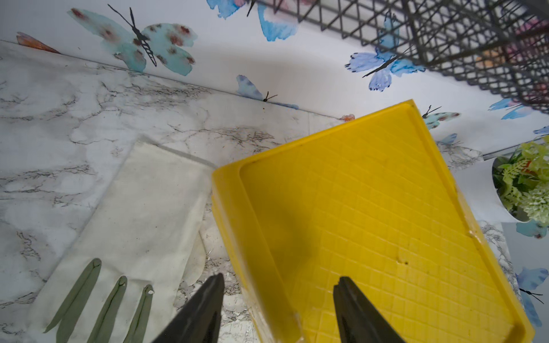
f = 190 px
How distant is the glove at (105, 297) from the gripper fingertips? Something like 27.1 centimetres.
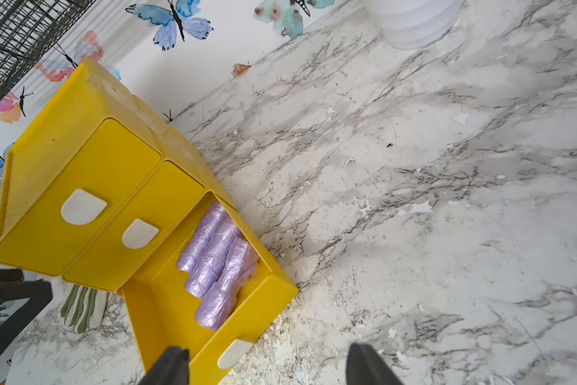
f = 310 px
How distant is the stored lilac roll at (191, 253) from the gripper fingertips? Something like 33.5 centimetres.
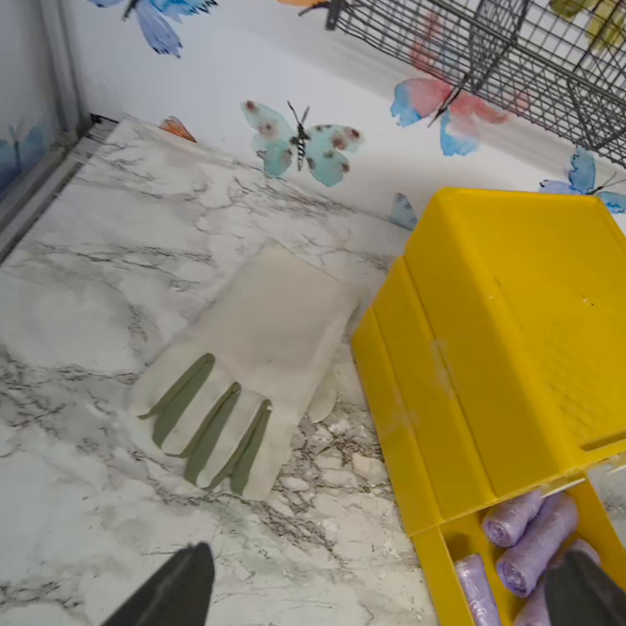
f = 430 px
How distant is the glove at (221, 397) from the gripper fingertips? Something like 34.2 centimetres.
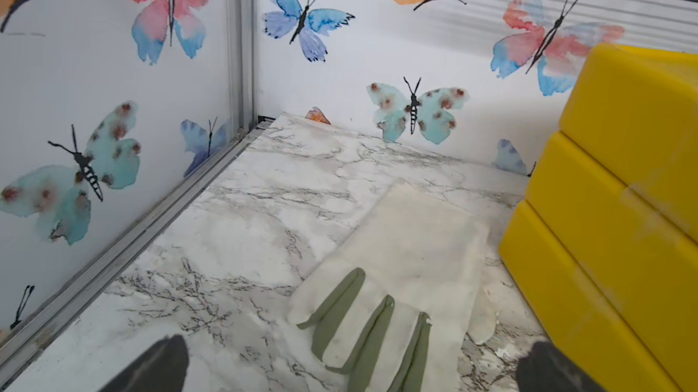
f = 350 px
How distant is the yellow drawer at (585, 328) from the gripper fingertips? Something like 26.4 centimetres.
